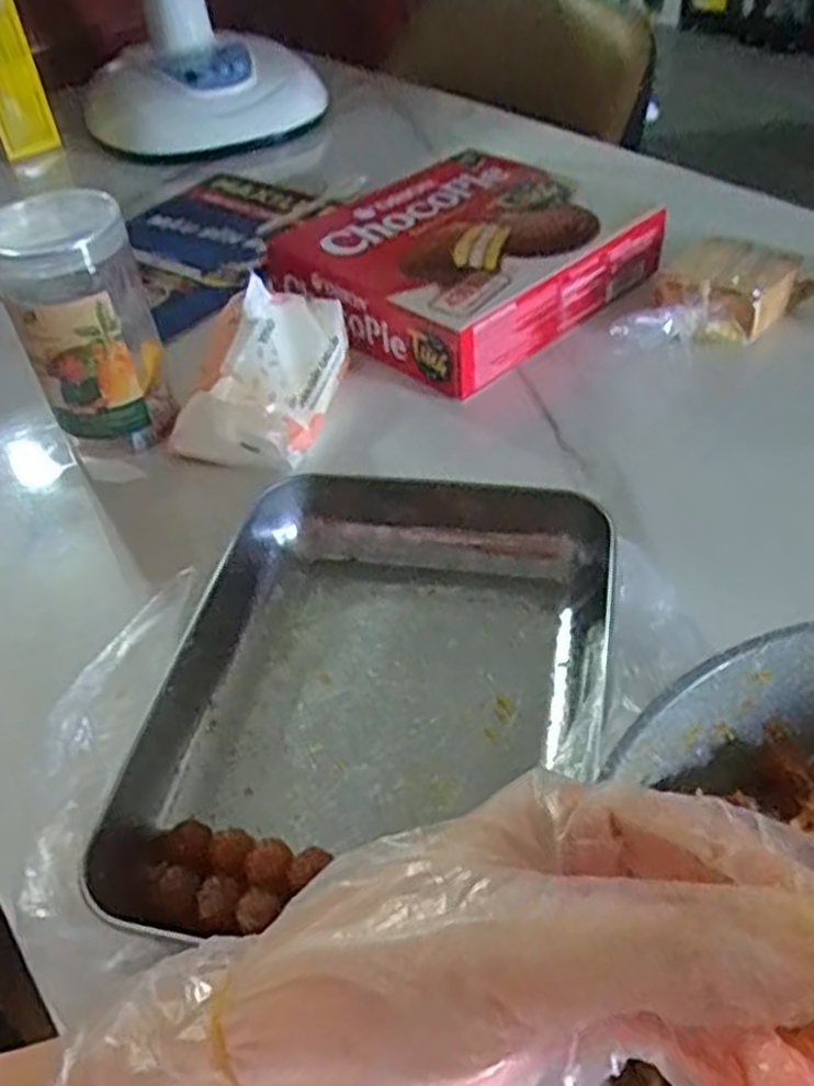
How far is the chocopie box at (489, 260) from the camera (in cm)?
69.0
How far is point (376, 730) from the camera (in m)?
0.389
